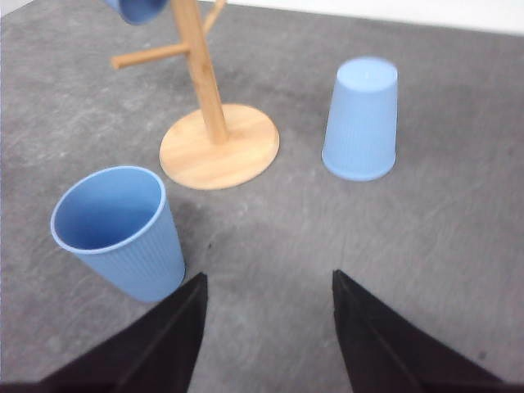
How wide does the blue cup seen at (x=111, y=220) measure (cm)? 8.2 centimetres
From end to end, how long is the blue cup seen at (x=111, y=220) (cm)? 11.5 centimetres
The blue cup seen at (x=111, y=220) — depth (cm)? 32.9 centimetres
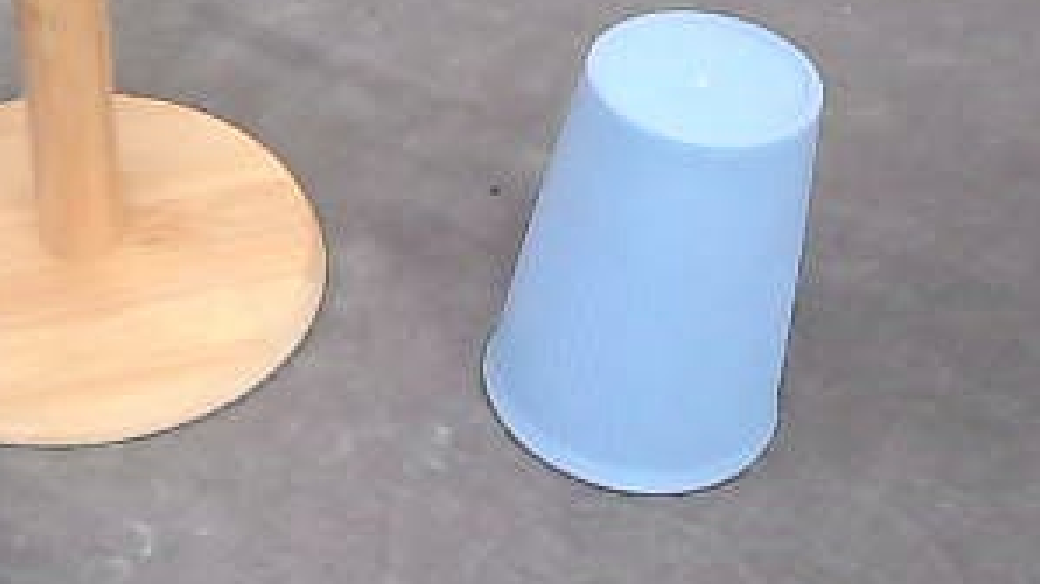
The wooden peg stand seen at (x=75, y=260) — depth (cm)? 46.1 centimetres
